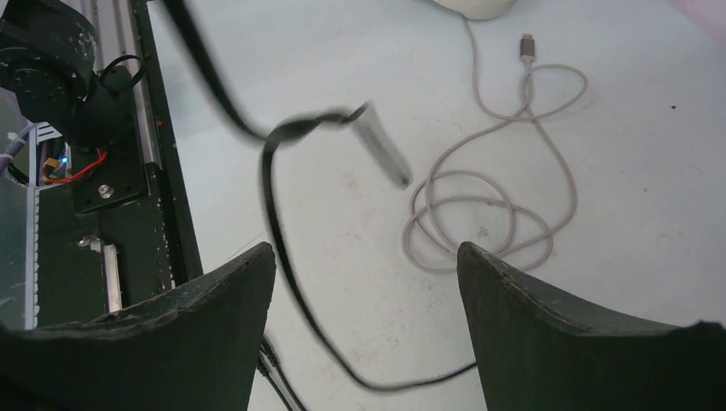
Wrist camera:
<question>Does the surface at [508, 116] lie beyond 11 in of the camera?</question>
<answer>yes</answer>
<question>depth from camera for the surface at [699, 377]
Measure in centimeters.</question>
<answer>Close to 4.4 cm.</answer>
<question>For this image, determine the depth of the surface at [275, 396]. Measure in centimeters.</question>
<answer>Roughly 30.3 cm from the viewpoint.</answer>
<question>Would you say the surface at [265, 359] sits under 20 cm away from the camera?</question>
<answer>no</answer>
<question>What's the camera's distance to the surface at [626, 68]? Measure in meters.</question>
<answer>Its depth is about 0.469 m.</answer>
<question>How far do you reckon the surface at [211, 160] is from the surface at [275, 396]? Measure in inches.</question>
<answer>I get 9.9 in.</answer>
